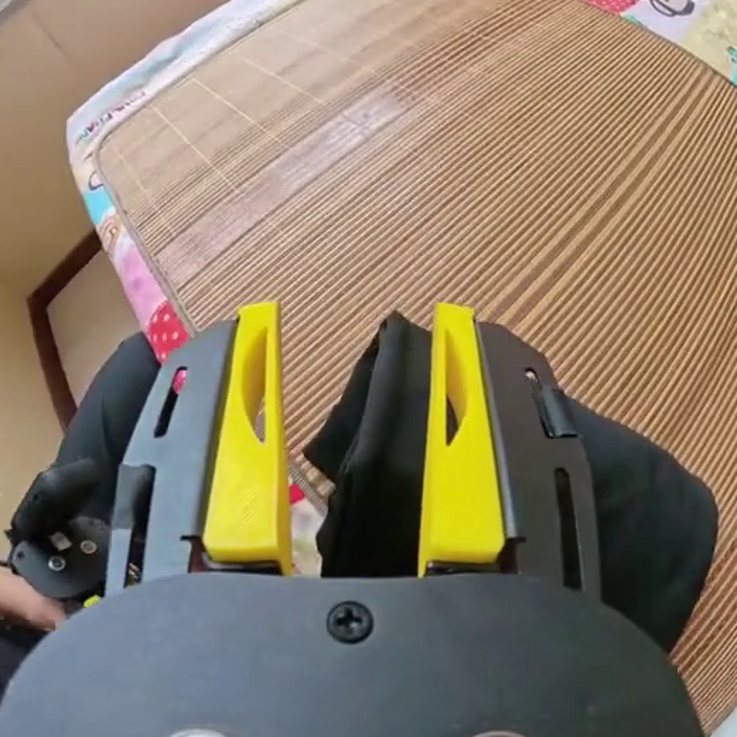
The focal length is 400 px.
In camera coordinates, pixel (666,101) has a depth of 11.8 in.
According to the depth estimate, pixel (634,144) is 11.8 in from the camera.
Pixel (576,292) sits 11.0 in from the camera.
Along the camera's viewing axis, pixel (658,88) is 12.0 in out.
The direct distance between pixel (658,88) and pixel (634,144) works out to 4.7 in.
